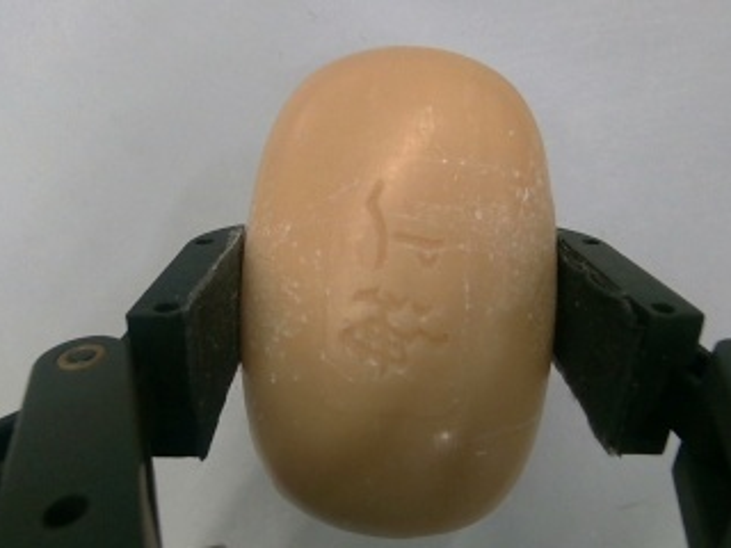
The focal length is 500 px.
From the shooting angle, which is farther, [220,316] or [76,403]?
[220,316]

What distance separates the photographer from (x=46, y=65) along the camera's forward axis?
0.16 metres

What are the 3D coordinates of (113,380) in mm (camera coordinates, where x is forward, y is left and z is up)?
(67, 34, -14)

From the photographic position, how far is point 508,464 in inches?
3.47

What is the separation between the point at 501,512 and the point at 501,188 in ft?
0.32

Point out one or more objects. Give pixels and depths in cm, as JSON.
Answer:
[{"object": "soap bar", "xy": [400, 293], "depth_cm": 7.9}]

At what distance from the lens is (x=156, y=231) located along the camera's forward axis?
15.1 cm

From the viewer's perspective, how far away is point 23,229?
154 millimetres

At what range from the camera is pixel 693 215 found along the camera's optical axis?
14.0cm

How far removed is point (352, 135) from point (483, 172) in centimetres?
2.3

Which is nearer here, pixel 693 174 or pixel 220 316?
pixel 220 316

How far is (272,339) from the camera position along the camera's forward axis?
0.09m

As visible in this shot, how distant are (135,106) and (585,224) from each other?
0.463 feet

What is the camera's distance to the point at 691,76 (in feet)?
0.47

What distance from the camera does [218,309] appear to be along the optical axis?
0.277ft

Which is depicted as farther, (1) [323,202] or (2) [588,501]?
(2) [588,501]

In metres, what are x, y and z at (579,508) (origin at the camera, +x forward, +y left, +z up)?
(0.136, -0.059, -0.064)

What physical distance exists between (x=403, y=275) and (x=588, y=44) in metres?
0.11
